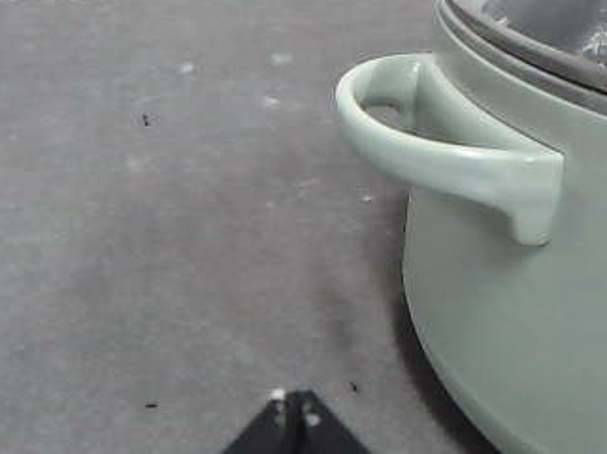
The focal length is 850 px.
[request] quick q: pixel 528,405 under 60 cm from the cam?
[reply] yes
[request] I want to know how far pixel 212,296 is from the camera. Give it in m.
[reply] 0.359 m from the camera.
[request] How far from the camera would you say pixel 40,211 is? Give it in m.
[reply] Looks like 0.422 m.
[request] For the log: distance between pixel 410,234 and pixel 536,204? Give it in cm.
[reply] ~9.3 cm
